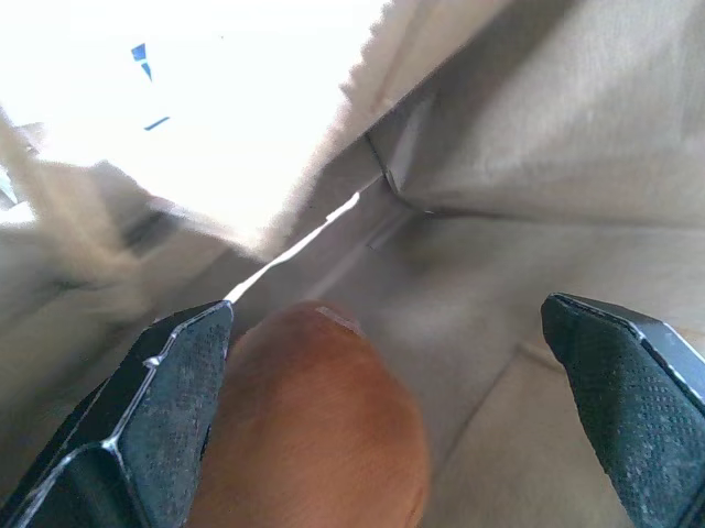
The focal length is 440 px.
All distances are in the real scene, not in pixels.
The estimated distance from the spot at (571, 322) to the spot at (162, 449) is 84 mm.
The estimated distance from the spot at (628, 373) to the spot at (681, 391) is 11 mm.
The estimated distance from the spot at (172, 426) to the spot at (582, 394) is 81 mm.
The photo places the spot at (681, 391) at a depth of 66 mm.
The photo places the spot at (628, 373) at a depth of 76 mm.
Along the camera's viewing axis, the spot at (582, 394) is 90 mm out.
The camera depth at the spot at (605, 349) is 83 mm.
The camera sees the spot at (162, 449) at a depth of 70 mm.
